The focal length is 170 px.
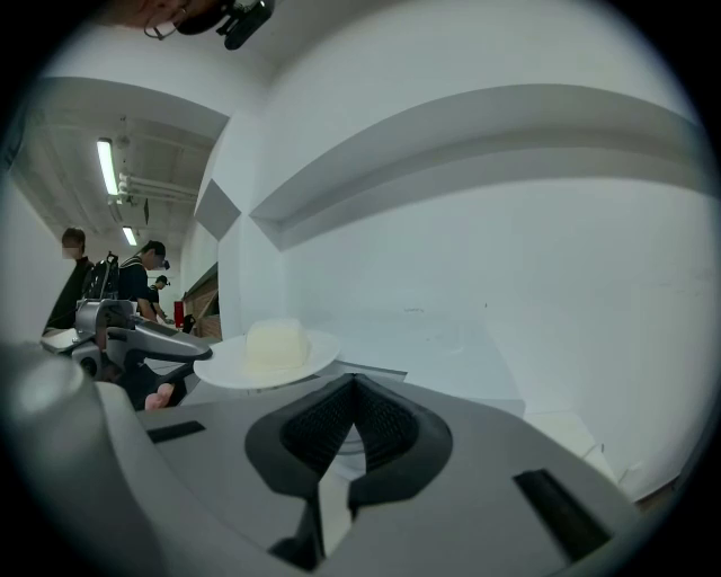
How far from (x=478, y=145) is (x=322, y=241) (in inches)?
22.61

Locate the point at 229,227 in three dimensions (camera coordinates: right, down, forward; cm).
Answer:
(-64.7, -30.2, 69.7)

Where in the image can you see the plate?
[238,363]

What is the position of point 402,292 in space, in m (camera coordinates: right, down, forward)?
(0.115, 0.012, 0.446)

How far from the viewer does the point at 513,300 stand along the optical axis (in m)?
0.301

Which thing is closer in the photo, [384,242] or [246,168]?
[384,242]

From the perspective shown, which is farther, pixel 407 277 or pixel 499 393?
pixel 407 277

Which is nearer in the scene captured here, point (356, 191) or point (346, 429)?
point (346, 429)

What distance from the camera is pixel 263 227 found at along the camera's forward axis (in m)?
0.683

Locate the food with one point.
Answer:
(276,343)

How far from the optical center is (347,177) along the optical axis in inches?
20.18

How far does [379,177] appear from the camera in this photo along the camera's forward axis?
0.481 m

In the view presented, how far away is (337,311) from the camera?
0.569 metres

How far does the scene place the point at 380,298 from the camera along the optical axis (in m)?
0.482

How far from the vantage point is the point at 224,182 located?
0.531 metres

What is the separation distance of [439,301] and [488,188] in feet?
1.005

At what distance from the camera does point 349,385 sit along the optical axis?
95 millimetres

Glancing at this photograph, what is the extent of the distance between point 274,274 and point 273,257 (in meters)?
0.078

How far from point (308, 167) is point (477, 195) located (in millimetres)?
471
